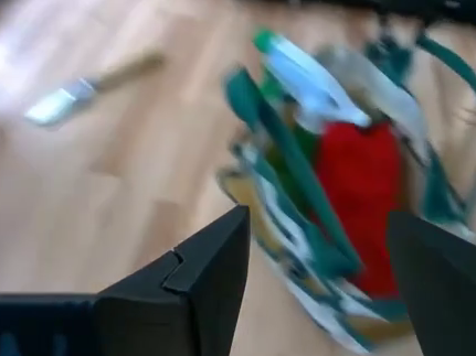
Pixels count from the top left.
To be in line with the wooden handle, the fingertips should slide 19.6 centimeters to the left.
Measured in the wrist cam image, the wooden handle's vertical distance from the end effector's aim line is 2.7 centimeters up.
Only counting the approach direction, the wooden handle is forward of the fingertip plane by 40.4 centimeters.
